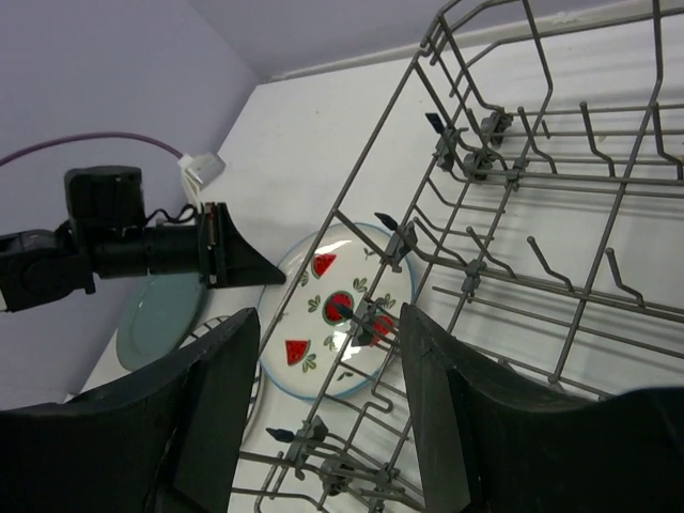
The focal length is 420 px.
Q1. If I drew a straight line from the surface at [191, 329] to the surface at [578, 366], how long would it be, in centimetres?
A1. 50.6 centimeters

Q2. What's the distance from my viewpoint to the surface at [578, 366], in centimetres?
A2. 31.8 centimeters

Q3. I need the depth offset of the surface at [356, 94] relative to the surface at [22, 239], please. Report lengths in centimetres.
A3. 24.9 centimeters

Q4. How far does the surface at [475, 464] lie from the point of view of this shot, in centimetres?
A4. 6.7 centimeters

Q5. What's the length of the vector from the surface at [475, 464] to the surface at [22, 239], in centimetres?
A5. 48.5 centimeters

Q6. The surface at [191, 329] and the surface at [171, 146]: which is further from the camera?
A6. the surface at [171, 146]

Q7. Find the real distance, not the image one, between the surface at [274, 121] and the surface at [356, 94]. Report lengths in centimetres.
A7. 18.9 centimeters

